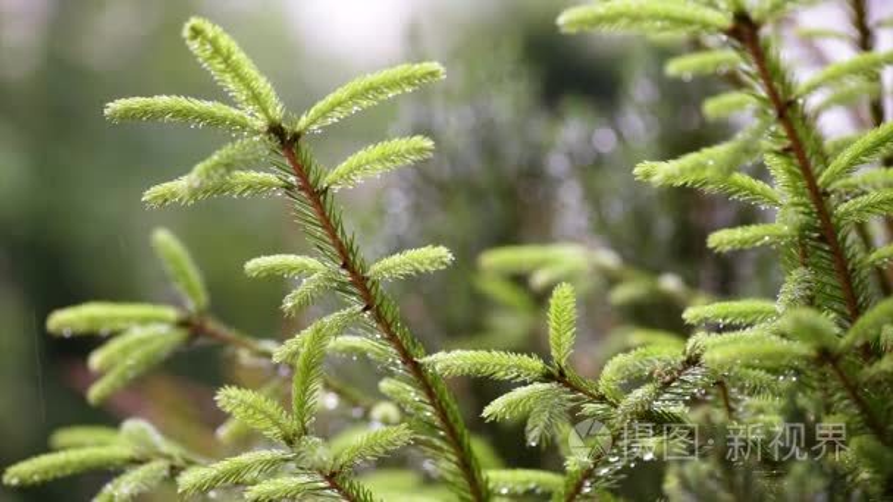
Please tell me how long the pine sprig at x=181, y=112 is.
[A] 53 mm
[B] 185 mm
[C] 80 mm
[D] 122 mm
[A]
